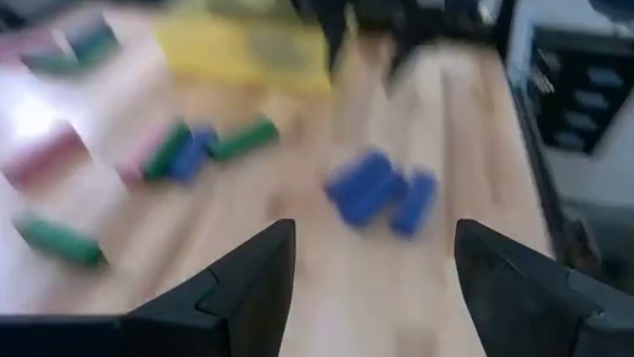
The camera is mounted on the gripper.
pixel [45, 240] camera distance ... 32.5 cm
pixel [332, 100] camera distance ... 51.3 cm
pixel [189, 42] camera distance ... 50.7 cm
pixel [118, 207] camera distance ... 37.7 cm
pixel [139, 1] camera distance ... 71.8 cm
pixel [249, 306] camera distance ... 6.9 cm
